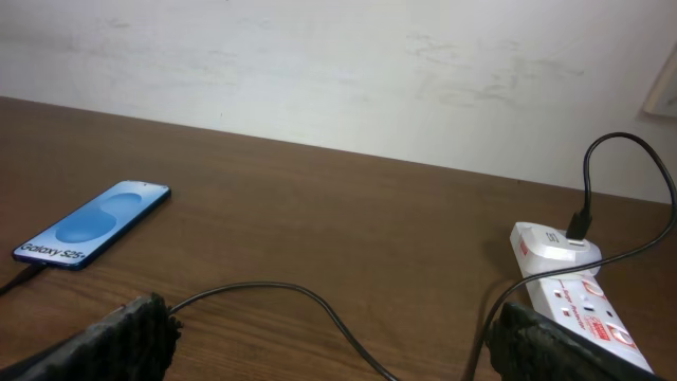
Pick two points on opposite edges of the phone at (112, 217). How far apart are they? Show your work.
Actual size ≈ 15.8 cm
Edge pixels: (42, 263), (163, 185)
Size in pixels = sqrt((163 - 42)^2 + (263 - 185)^2) = 144 px
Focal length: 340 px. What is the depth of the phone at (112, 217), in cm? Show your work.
Distance from the camera = focal length * actual size / size in pixels = 340 * 15.8 / 144 = 37.3 cm
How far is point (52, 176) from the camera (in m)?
0.472
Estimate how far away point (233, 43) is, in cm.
58.8
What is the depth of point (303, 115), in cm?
62.5
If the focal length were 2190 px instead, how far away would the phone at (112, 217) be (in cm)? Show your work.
Distance from the camera = focal length * actual size / size in pixels = 2190 * 15.8 / 144 = 240.3 cm
